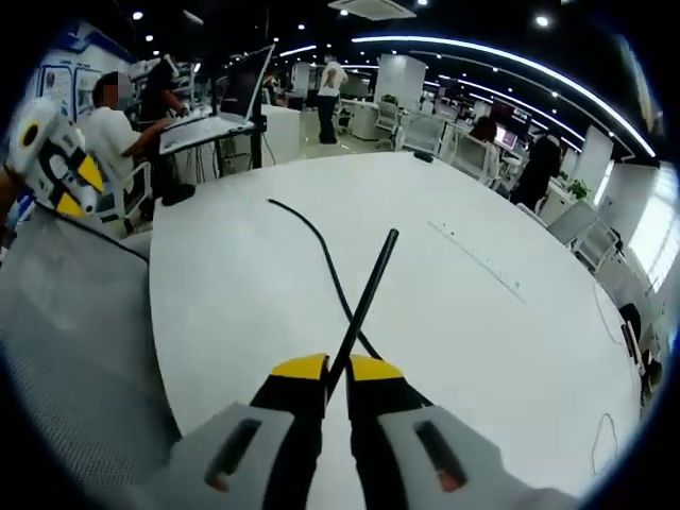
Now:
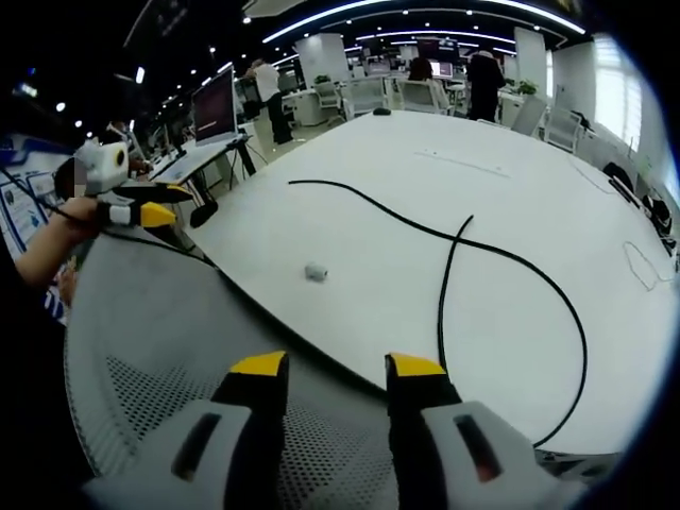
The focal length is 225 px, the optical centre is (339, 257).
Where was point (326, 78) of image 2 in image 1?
[394, 99]
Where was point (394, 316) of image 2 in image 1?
hidden
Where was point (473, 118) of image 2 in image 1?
[513, 200]
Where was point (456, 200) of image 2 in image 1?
[437, 316]
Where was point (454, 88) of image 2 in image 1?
[509, 161]
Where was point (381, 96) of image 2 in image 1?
[437, 139]
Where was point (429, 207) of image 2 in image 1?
[395, 314]
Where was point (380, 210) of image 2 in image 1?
[332, 291]
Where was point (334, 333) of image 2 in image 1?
[194, 413]
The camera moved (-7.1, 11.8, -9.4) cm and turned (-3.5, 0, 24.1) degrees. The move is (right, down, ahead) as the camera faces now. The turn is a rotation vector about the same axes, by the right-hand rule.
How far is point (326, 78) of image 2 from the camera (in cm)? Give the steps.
Match in image 1: (394, 99)
Lens distortion: too large to triangulate
Estimated depth ~ 372.9 cm
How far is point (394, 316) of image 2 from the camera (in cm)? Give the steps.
Match in image 1: hidden, so can't triangulate
Estimated depth ~ 26.8 cm
